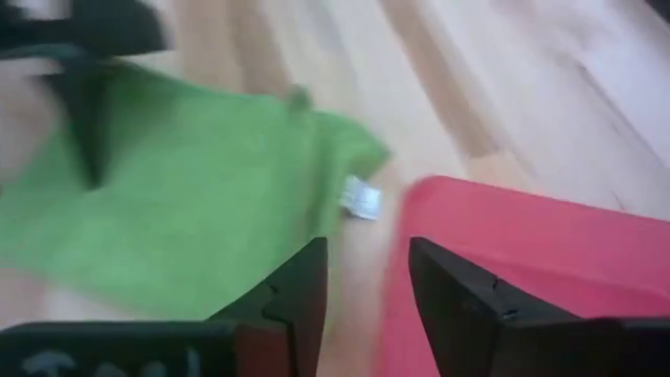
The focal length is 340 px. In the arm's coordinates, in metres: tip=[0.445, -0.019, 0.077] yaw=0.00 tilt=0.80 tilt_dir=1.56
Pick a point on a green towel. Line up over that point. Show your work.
Green towel: pixel (233, 162)
Going straight down, the gripper lands at: (352, 292)
Gap right in the image ≈ -0.077 m
Gap up in the image ≈ 0.083 m
Image right, in the arm's axes = (cos(yaw), sin(yaw)) = (cos(0.00), sin(0.00)) = (1.000, 0.000)
Image up, in the arm's axes = (-sin(yaw), cos(yaw)) = (0.000, 1.000)
Move = gap right × image right + gap up × image up = -0.077 × (1.000, 0.000) + 0.083 × (0.000, 1.000) = (-0.077, 0.083) m
New position = tip + move = (0.445, -0.019) + (-0.077, 0.083) = (0.368, 0.064) m
Distance to move = √((-0.077)² + 0.083²) = 0.113 m
Lined up before moving (within 0.02 m)? 0.113 ≥ 0.02, so no
